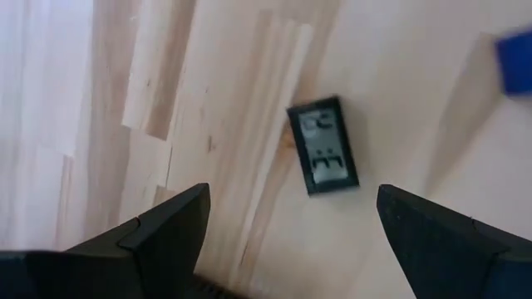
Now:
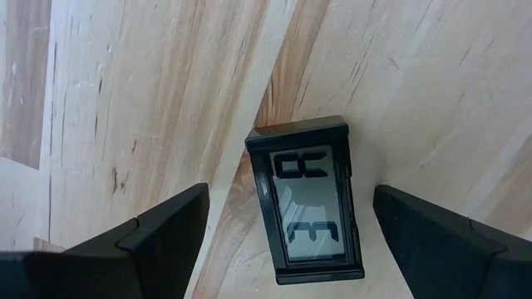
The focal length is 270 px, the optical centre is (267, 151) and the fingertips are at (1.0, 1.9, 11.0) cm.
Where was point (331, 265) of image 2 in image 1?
[339, 181]
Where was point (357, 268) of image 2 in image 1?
[355, 184]
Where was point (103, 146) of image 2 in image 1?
[205, 123]
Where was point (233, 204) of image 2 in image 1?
[279, 154]
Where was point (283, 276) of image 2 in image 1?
[312, 192]
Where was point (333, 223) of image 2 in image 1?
[339, 157]
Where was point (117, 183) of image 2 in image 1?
[211, 146]
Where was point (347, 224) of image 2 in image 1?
[347, 157]
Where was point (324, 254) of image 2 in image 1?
[335, 176]
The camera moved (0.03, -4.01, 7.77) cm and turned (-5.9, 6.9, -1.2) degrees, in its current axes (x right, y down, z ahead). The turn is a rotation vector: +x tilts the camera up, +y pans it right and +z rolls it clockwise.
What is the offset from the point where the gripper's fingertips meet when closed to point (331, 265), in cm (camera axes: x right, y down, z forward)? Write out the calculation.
In image 1: (339, 181)
Lens distortion: small
Corrected for the turn = (339, 181) rotated by (5.9, -6.9, 1.2) degrees = (304, 154)
Parallax in y = 154 - 265 = -111 px
Pixels from centre = 154 - 151 = 3 px
Depth = (focal length * move down - pixels from centre * move ahead) / parallax = (270 * (-4.01) - 3 * 7.77) / (-111) = (-1082.7 - 23.31) / (-111) = -1106.01 / (-111) = 10.0 cm
Right of the camera = (x - centre x) * depth / focal length = (331 - 267) * 10.0 / 270 = 2.4 cm
Down from the camera = (y - centre y) * depth / focal length = (265 - 151) * 10.0 / 270 = 4.2 cm
Offset = (right, down, depth) - fingertips = (2.4, 4.2, 10.0) - (1.0, 1.9, 11.0) = (1.4, 2.3, -1.0) cm
If I closed now, would that point be between the fingertips? no
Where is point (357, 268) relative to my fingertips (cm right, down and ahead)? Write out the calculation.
In image 1: (355, 184)
Lens distortion: small
Corrected for the turn = (355, 184) rotated by (5.9, -6.9, 1.2) degrees = (319, 157)
Parallax in y = 157 - 268 = -111 px
Pixels from centre = 157 - 151 = 6 px
Depth = (focal length * move down - pixels from centre * move ahead) / parallax = (270 * (-4.01) - 6 * 7.77) / (-111) = (-1082.7 - 46.62) / (-111) = -1129.32 / (-111) = 10.2 cm
Right of the camera = (x - centre x) * depth / focal length = (357 - 267) * 10.2 / 270 = 3.4 cm
Down from the camera = (y - centre y) * depth / focal length = (268 - 151) * 10.2 / 270 = 4.4 cm
Offset = (right, down, depth) - fingertips = (3.4, 4.4, 10.2) - (1.0, 1.9, 11.0) = (2.4, 2.5, -0.8) cm
If I closed now, would that point be between the fingertips? no
